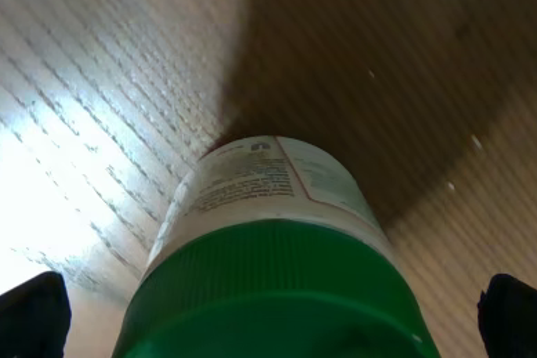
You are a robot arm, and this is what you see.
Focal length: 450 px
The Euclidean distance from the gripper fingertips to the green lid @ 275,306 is 25 mm.
